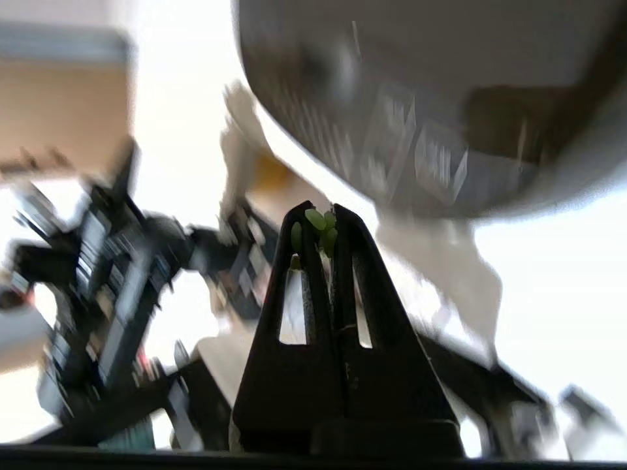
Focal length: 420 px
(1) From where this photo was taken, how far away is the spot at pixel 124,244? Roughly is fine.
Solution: approx. 52 cm
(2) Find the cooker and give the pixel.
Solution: 450,98
